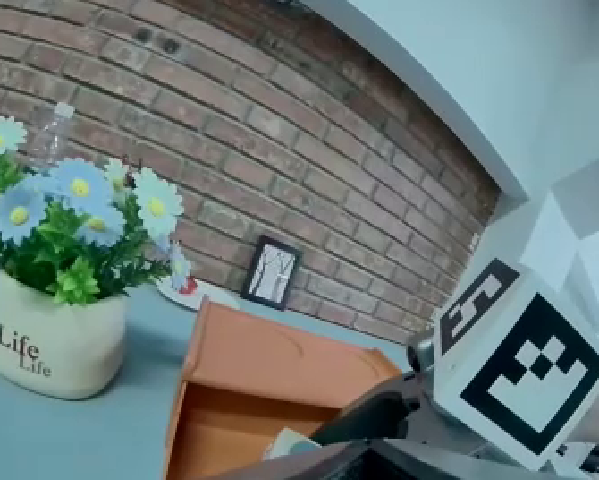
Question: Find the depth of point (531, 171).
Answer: ~73.3 cm

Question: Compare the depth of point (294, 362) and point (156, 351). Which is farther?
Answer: point (156, 351)

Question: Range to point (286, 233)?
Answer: ~67.7 cm

